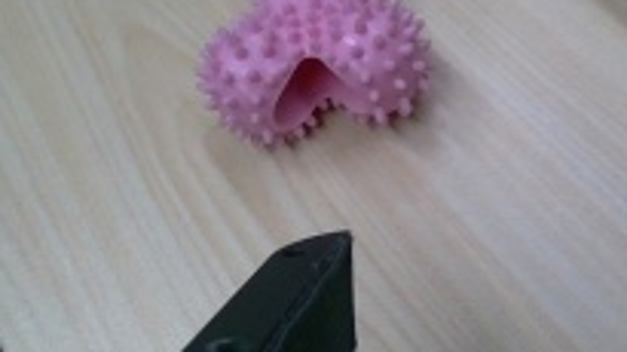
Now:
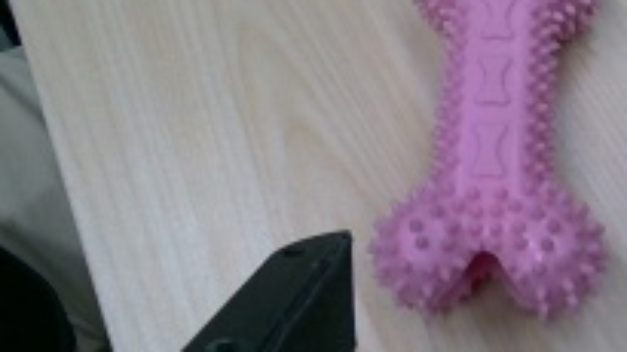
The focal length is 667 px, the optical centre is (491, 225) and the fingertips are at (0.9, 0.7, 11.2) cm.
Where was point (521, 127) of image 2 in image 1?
out of view
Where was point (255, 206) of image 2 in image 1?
[102, 112]
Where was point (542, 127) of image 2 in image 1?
out of view
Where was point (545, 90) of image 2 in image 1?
out of view
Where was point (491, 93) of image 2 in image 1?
out of view
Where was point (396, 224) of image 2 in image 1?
[218, 47]
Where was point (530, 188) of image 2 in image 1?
out of view
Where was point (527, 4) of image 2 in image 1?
out of view
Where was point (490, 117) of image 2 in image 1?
out of view
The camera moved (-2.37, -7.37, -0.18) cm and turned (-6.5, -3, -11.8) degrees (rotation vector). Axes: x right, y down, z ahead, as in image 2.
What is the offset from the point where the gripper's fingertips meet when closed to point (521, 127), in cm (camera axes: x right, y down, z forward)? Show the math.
Same point in image 1: out of view, so can't triangulate
Depth by eye ≈ 17.0 cm
Right of the camera = (x - centre x) · depth / focal length = (521 - 491) · 17.0 / 667 = 0.8 cm
Down from the camera = (y - centre y) · depth / focal length = (127 - 225) · 17.0 / 667 = -2.5 cm
From the fingertips = (right, down, depth) - fingertips = (0.8, -2.5, 17.0) - (0.9, 0.7, 11.2) = (-0.1, -3.2, 5.8) cm
Between the fingers? no
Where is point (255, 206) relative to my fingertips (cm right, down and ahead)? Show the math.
Same point in image 1: (102, 112)
Lens distortion: small
With the camera's turn undone = (102, 112) rotated by (6.5, 3, 11.8) degrees = (174, -38)
Shift in y = -38 - 206 = -244 px
Pixels from centre = -38 - 225 = -263 px
Depth = (focal length · move down - pixels from centre · move ahead) / shift = (667 · (-7.37) - (-263) · (-0.18)) / (-244) = (-4915.79 - 47.34) / (-244) = -4963.13 / (-244) = 20.3 cm
Right of the camera = (x - centre x) · depth / focal length = (255 - 491) · 20.3 / 667 = -7.2 cm
Down from the camera = (y - centre y) · depth / focal length = (206 - 225) · 20.3 / 667 = -0.6 cm
From the fingertips = (right, down, depth) - fingertips = (-7.2, -0.6, 20.3) - (0.9, 0.7, 11.2) = (-8.1, -1.3, 9.1) cm
Between the fingers? no
